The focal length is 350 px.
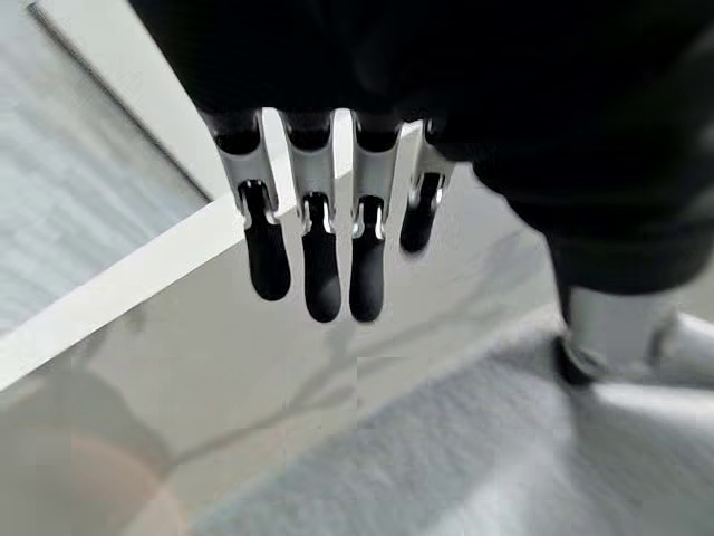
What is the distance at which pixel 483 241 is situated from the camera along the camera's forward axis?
1.433 feet

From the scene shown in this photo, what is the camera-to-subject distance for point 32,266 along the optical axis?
2.869ft

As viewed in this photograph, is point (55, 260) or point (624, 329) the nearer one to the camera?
point (624, 329)

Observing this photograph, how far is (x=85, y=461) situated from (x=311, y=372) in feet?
1.020

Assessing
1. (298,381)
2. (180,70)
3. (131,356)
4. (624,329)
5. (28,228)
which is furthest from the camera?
(28,228)

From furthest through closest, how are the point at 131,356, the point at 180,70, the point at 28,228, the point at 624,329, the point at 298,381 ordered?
the point at 28,228
the point at 298,381
the point at 131,356
the point at 624,329
the point at 180,70

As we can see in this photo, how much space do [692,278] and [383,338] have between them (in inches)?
15.31

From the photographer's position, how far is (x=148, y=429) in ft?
1.514

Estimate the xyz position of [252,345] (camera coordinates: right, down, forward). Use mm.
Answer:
(-139, 72, 435)

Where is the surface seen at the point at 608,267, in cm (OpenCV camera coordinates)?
(8.7, -0.7, 12.5)

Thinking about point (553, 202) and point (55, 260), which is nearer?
point (553, 202)

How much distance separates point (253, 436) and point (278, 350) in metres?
0.164

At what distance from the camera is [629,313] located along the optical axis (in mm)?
171

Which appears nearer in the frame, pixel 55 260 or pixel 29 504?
pixel 29 504

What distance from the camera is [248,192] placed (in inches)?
4.64

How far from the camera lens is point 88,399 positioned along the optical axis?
1.356ft

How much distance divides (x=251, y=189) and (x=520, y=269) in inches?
17.80

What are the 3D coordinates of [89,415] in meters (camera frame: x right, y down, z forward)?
(-0.334, 0.155, 0.425)

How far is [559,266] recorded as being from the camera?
0.148 meters

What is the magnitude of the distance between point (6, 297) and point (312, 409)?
79.1 centimetres

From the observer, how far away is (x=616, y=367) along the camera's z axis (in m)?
0.214

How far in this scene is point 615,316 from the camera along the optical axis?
174 millimetres
